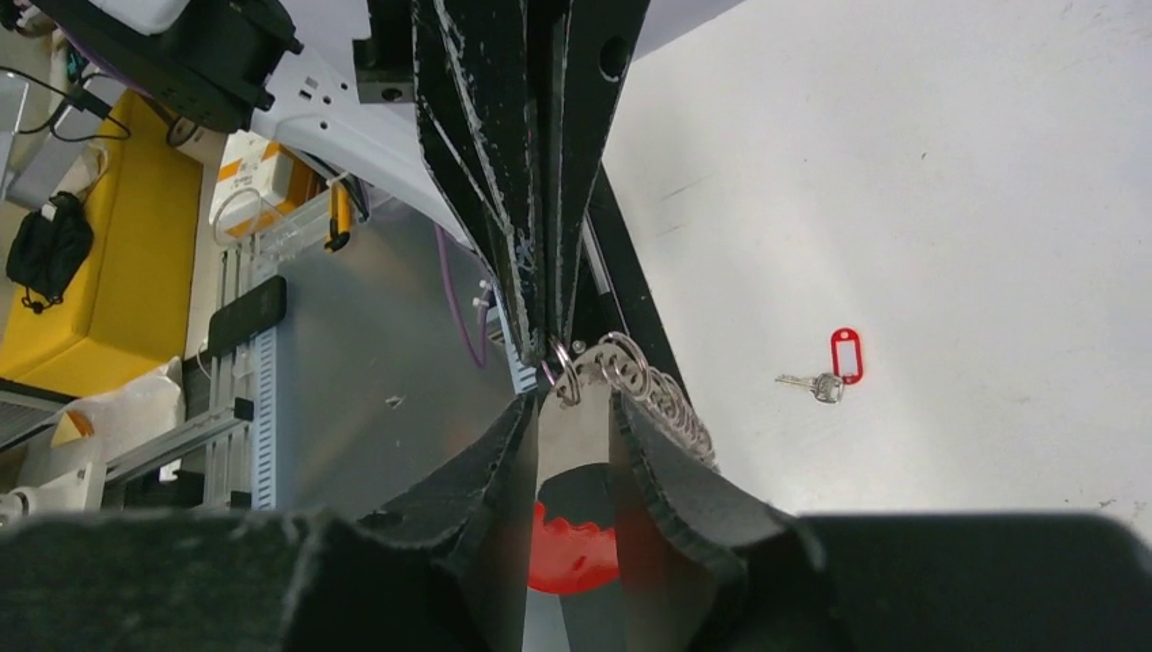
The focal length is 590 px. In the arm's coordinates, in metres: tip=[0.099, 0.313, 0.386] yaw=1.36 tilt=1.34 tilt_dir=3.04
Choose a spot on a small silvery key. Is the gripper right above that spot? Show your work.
Small silvery key: at (826, 386)
Where the gripper would land: (770, 535)
Offset right in the image ≈ 0.060 m
Offset up in the image ≈ 0.114 m
Image right, in the arm's axes = (cos(yaw), sin(yaw)) = (cos(1.36), sin(1.36)) = (0.209, 0.978)
Image up, in the arm's axes = (-sin(yaw), cos(yaw)) = (-0.978, 0.209)
Move = offset right * image right + offset up * image up = 0.060 * (0.209, 0.978) + 0.114 * (-0.978, 0.209) = (-0.099, 0.083) m
New position = tip + move = (0.099, 0.313) + (-0.099, 0.083) = (0.000, 0.396) m
Distance to move = sqrt((-0.099)^2 + 0.083^2) = 0.129 m
Lined up (within 0.02 m)? 0.129 >= 0.02, so no
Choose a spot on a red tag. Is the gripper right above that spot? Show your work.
Red tag: at (845, 340)
Where the gripper would land: (770, 535)
Offset right in the image ≈ 0.081 m
Offset up in the image ≈ 0.151 m
Image right, in the arm's axes = (cos(yaw), sin(yaw)) = (cos(1.36), sin(1.36)) = (0.209, 0.978)
Image up, in the arm's axes = (-sin(yaw), cos(yaw)) = (-0.978, 0.209)
Move = offset right * image right + offset up * image up = 0.081 * (0.209, 0.978) + 0.151 * (-0.978, 0.209) = (-0.131, 0.111) m
New position = tip + move = (0.099, 0.313) + (-0.131, 0.111) = (-0.032, 0.424) m
Distance to move = sqrt((-0.131)^2 + 0.111^2) = 0.172 m
Lined up (within 0.02 m)? 0.172 >= 0.02, so no
